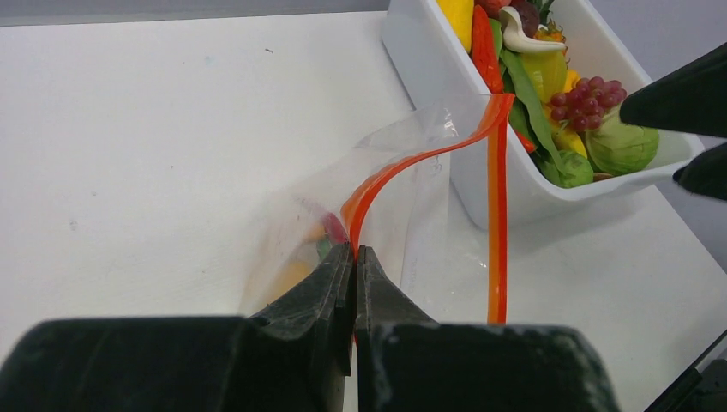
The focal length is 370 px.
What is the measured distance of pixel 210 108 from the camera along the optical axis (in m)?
0.45

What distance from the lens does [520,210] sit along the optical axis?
42.0 cm

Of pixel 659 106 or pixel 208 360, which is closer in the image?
pixel 208 360

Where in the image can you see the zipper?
(403, 167)

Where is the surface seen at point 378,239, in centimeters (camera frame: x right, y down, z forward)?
(1.2, 3.5, 44.0)

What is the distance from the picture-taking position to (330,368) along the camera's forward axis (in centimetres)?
8.0

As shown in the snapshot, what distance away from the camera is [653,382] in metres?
0.47

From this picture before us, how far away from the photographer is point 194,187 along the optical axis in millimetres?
399

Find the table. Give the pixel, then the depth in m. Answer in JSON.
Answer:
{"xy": [155, 128], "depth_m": 0.416}

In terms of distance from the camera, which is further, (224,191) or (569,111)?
(569,111)

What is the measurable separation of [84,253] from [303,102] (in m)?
0.30

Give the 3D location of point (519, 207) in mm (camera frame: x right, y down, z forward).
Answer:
(167, -3, 409)

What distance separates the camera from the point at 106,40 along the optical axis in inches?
17.57

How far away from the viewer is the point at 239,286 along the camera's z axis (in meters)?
0.37

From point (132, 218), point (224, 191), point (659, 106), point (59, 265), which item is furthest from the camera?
point (224, 191)

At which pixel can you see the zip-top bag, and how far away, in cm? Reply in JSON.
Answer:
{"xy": [300, 215], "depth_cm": 42.2}

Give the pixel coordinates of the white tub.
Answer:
(480, 180)

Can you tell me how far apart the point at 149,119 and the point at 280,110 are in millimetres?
151

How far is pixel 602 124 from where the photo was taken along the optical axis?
487mm

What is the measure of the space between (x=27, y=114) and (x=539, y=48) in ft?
1.93

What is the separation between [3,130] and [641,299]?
0.80 metres
